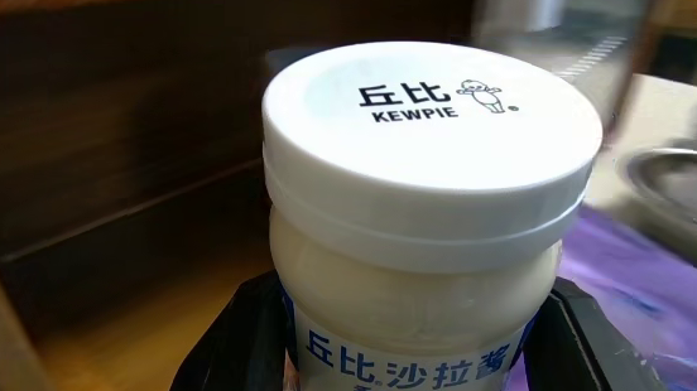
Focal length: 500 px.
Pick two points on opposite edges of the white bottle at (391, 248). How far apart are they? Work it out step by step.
True size ≈ 4.4 cm
Opposite edges: (271, 222), (551, 283)
Apparent size = √((551 - 271)² + (283 - 222)²) = 287 px
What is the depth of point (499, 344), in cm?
7.9
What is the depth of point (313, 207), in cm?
6.4
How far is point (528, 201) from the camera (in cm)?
6.1
